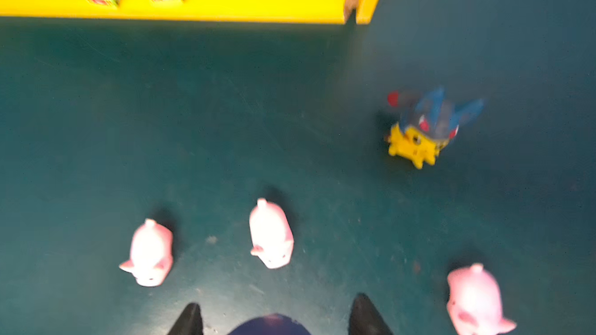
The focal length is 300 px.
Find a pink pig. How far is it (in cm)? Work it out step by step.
Location: (474, 308)
Opposite edges: (450, 316), (499, 293)
Span in the image = sqrt((499 - 450)**2 + (316 - 293)**2) = 54 px
Actual span ~ 3.7 cm
Depth = focal length * actual span / span in the image = 300 * 3.7 / 54 = 20.6 cm
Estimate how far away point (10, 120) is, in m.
0.304
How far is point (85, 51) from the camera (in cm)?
31.0
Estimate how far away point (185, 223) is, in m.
0.265
